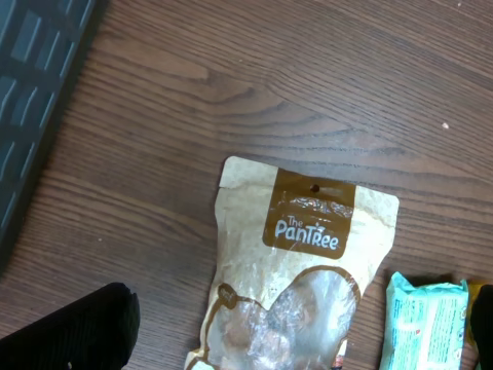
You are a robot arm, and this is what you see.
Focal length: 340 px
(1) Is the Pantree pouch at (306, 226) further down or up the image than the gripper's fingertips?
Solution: up
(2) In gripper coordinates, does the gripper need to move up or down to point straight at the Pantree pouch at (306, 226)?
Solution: down
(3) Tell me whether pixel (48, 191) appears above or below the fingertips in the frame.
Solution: above
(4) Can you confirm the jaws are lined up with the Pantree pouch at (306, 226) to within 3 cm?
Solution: no
